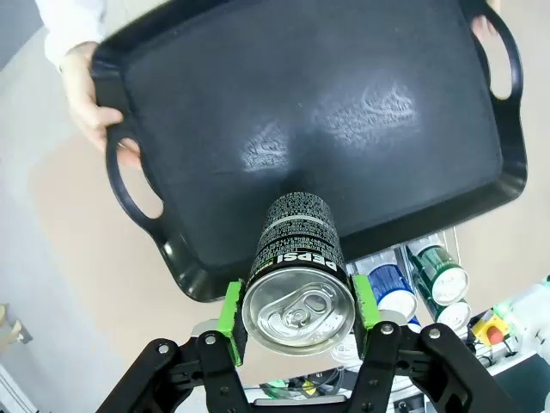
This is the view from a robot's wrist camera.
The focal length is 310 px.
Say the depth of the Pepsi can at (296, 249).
Depth: 6 in.
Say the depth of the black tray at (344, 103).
Depth: 11 in.
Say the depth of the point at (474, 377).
Depth: 3 in.
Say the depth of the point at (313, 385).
Depth: 29 in.
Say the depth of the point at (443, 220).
Depth: 11 in.
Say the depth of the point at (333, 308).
Depth: 5 in.
